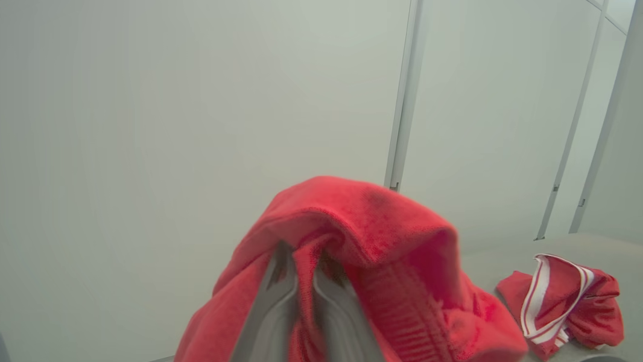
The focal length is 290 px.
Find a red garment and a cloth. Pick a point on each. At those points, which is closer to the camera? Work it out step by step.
Red garment: pixel (447, 334), depth ~ 9.0 cm
Cloth: pixel (563, 305), depth ~ 42.4 cm
Depths: 9.0 < 42.4
Closer to the camera: red garment
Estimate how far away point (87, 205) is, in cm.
54.5
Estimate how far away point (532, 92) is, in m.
1.10
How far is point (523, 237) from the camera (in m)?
1.42
